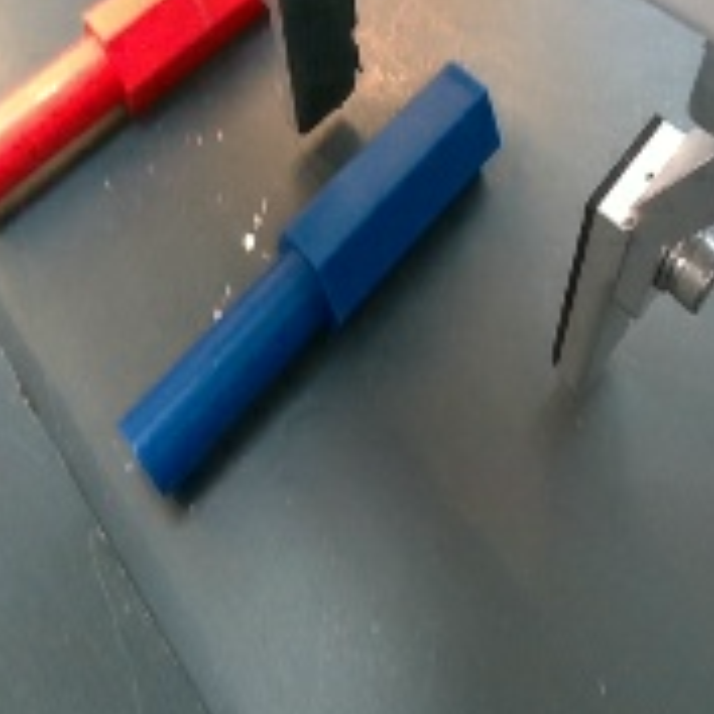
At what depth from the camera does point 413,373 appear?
0.469 ft

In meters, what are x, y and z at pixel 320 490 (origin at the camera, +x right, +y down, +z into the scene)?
(-0.007, 0.021, 0.134)

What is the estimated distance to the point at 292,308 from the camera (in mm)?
136

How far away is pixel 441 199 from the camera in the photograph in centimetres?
14.7

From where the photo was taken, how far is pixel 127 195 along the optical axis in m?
0.17

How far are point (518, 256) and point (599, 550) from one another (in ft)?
0.19

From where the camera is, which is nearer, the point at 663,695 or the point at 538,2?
the point at 663,695

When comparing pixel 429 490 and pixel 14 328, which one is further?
pixel 14 328

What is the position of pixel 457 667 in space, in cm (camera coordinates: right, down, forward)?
(1.9, 4.4, 11.8)

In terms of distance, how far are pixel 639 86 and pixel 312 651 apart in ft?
0.47

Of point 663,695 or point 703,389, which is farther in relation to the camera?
point 703,389

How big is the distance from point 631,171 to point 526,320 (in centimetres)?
4.3

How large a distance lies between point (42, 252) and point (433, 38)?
11.7cm

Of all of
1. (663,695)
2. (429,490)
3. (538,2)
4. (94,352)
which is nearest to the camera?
(663,695)

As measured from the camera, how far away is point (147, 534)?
134mm

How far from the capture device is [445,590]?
12.3cm

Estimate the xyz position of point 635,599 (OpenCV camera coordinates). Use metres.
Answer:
(0.054, 0.035, 0.119)

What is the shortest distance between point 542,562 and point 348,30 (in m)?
0.12

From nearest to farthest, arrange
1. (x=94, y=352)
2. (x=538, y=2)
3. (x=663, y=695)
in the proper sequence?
1. (x=663, y=695)
2. (x=94, y=352)
3. (x=538, y=2)

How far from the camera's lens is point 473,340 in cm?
14.5

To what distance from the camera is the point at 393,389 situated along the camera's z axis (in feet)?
0.47

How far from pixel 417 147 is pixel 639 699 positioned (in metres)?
0.10

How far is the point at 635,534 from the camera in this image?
12.3cm
